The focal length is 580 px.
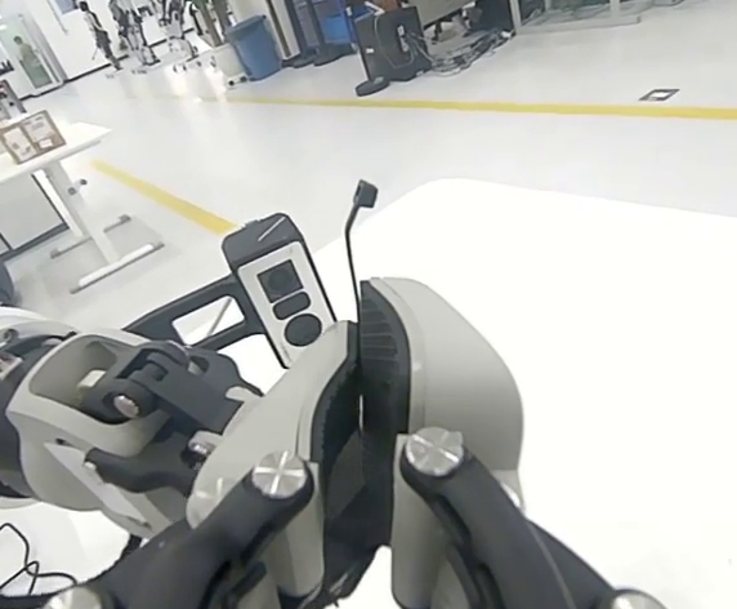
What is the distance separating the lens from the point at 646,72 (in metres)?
2.730

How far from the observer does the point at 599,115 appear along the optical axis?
253.7cm

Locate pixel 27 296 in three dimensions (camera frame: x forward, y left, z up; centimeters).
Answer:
(282.3, 170.6, 3.9)

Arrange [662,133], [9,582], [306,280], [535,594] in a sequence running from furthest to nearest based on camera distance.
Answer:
[662,133] > [9,582] > [306,280] > [535,594]

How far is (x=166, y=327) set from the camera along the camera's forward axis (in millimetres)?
262

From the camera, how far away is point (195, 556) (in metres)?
0.073

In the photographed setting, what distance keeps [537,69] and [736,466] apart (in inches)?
131.13

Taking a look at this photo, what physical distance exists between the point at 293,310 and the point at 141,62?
643.0cm

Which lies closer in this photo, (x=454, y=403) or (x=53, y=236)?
(x=454, y=403)

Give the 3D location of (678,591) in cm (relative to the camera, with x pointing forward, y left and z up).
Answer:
(29.2, -15.7, -14.6)

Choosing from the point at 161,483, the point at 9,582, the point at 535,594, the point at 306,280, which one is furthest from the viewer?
the point at 9,582

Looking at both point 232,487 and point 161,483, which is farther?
point 161,483

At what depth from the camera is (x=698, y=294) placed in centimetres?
46.0

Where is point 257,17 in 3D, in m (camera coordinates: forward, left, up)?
(4.720, 0.925, 2.352)

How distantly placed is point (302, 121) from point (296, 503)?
3936 mm

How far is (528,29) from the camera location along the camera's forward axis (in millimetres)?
3963

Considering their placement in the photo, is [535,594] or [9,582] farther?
[9,582]

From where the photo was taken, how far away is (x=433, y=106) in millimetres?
3301

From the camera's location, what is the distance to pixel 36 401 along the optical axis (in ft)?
0.573

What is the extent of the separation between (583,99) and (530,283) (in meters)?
2.516

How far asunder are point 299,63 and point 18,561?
14.372 feet

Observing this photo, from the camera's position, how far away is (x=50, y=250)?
3266 mm

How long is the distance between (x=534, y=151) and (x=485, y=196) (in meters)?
1.902
